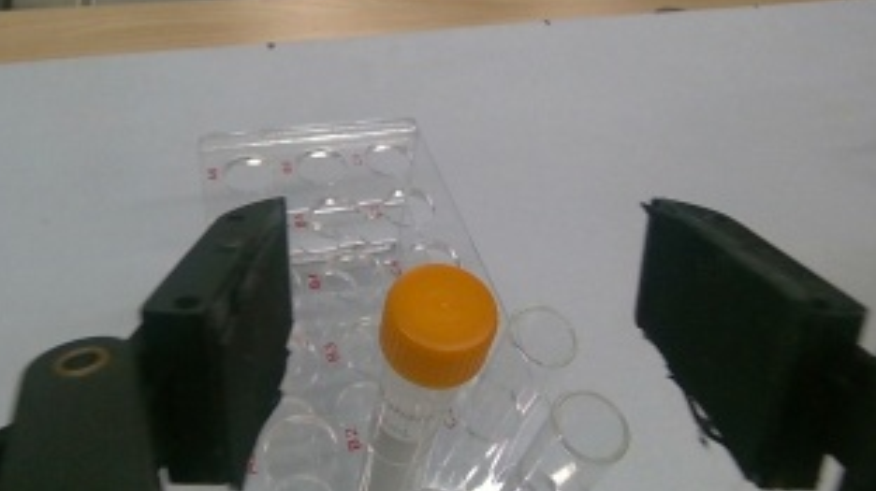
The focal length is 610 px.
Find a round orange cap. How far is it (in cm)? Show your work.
Position in the image: (439, 324)
Edge pixels: (419, 381), (457, 267)
Span in pixels = sqrt((457 - 419)**2 + (381 - 267)**2) = 120 px
Actual span ~ 2.2 cm
Distance = focal length * actual span / span in pixels = 610 * 2.2 / 120 = 11.2 cm
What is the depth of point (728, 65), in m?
0.43
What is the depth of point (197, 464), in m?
0.07
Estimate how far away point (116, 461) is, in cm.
5.4
